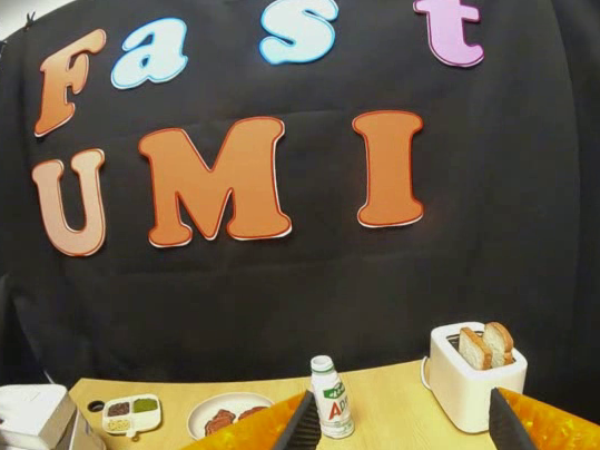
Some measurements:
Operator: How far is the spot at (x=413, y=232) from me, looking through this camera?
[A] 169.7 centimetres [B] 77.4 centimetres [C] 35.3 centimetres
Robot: B
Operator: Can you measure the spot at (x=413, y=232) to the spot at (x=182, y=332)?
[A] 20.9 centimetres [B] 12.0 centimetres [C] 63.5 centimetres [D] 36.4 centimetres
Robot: C
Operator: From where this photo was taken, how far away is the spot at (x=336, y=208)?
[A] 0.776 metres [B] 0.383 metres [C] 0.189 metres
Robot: A
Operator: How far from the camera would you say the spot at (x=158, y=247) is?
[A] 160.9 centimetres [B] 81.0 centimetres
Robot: B
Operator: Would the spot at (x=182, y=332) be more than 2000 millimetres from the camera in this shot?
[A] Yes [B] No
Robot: B
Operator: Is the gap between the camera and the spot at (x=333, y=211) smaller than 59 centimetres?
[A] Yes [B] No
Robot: B
